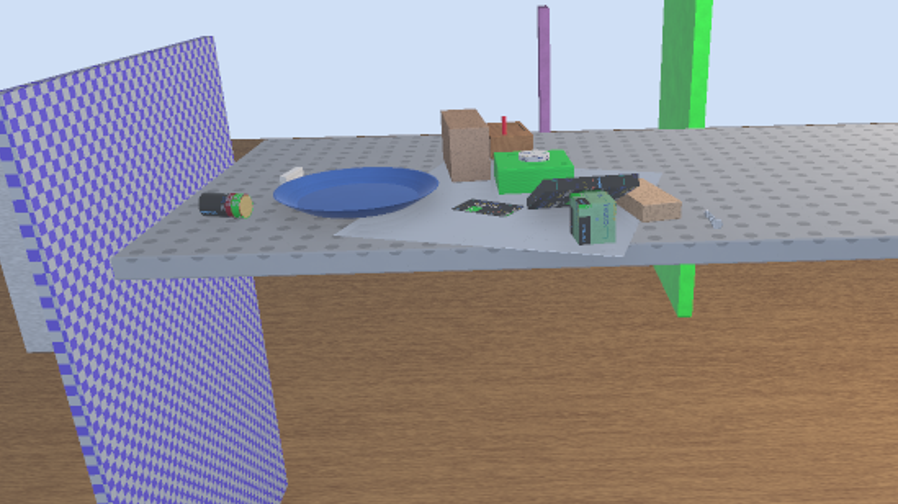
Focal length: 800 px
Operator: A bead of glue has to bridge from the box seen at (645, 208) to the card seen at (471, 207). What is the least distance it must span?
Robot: 4.8 in.
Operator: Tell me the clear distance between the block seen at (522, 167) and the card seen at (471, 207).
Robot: 1.5 in.
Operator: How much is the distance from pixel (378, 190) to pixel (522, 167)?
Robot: 8.5 in.
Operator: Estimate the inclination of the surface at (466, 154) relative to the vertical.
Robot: 0 degrees.
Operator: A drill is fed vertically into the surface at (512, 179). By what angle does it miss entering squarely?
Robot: 90 degrees.
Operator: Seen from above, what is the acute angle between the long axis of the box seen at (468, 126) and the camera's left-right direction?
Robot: 85 degrees.
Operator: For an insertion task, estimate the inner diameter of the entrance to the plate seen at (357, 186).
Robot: 8.8 in.
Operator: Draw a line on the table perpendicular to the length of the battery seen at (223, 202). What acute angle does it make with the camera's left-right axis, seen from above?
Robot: 71 degrees.
